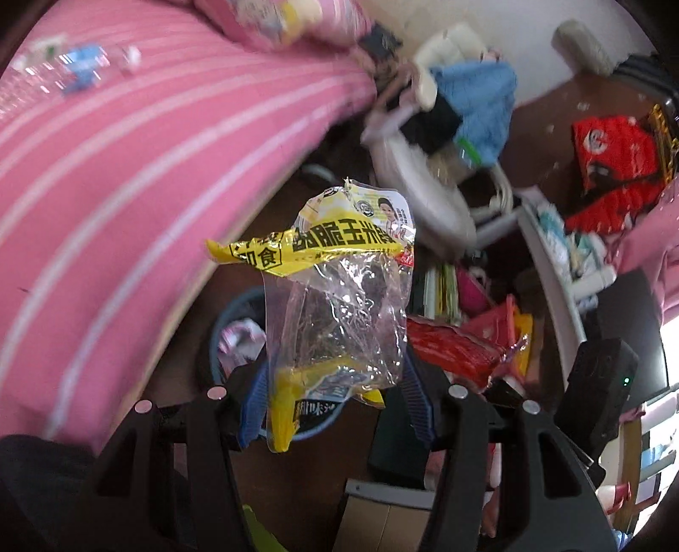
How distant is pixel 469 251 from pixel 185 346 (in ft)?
3.357

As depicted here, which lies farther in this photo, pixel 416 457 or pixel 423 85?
pixel 416 457

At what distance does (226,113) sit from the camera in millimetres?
276

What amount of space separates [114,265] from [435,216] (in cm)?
74.4

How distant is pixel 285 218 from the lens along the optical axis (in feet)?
3.158

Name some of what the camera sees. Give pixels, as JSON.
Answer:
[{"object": "plastic bottle", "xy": [81, 72]}, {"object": "blue trash bin", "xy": [221, 336]}]

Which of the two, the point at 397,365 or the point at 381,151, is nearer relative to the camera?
the point at 397,365

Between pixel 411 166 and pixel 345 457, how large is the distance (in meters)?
0.937

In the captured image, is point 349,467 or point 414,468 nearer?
point 414,468

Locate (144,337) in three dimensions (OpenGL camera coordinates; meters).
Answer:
(-0.189, -0.059, -0.202)

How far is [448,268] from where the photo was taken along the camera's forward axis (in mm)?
970

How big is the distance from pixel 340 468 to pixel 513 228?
41.39 inches

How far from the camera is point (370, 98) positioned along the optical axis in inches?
33.59

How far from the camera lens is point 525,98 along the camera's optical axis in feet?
3.396

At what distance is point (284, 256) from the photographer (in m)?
0.084

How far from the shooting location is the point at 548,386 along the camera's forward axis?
0.470m

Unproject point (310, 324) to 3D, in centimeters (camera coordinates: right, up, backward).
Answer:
(-1.0, -1.7, -9.1)

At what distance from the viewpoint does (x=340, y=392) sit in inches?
3.68
